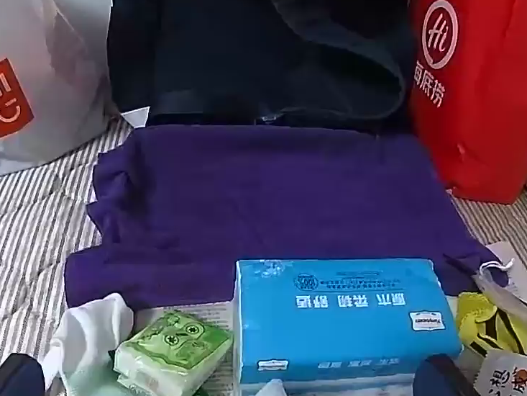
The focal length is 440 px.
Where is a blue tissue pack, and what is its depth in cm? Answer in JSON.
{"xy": [310, 323], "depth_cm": 28.0}
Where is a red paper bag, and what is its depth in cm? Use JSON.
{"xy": [502, 34], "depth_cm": 33.4}
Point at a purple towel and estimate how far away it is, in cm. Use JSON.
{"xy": [187, 200], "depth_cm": 44.4}
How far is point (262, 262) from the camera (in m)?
0.32
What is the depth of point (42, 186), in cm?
46.7
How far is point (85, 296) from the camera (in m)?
0.34
